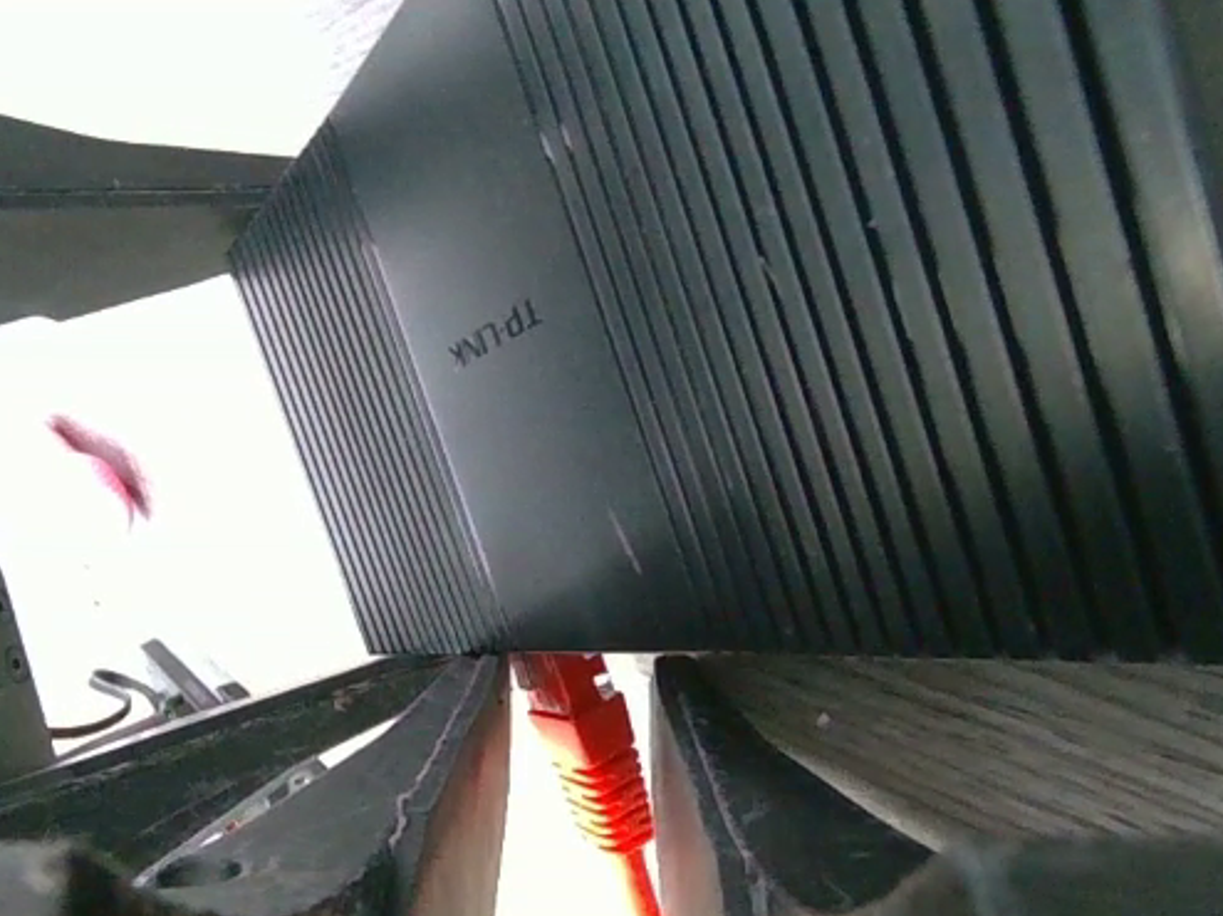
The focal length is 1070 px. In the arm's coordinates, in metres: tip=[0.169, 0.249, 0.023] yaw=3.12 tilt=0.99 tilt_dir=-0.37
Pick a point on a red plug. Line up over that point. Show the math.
Red plug: at (600, 788)
Spot straight below the gripper: (570, 677)
Offset right in the picture ≈ 0.008 m
Offset up in the picture ≈ -0.015 m
Picture right, in the arm's axes = (cos(yaw), sin(yaw)) = (cos(3.12), sin(3.12)) = (-1.000, 0.022)
Picture up, in the arm's axes = (-sin(yaw), cos(yaw)) = (-0.022, -1.000)
Move = offset right * picture right + offset up * picture up = 0.008 * (-1.000, 0.022) + (-0.015) * (-0.022, -1.000) = (-0.008, 0.015) m
Target = tip + move = (0.169, 0.249) + (-0.008, 0.015) = (0.161, 0.264) m
Length of the move = sqrt((-0.008)^2 + 0.015^2) = 0.017 m
Lined up before the move (within 0.02 m)? 0.017 < 0.02, so yes
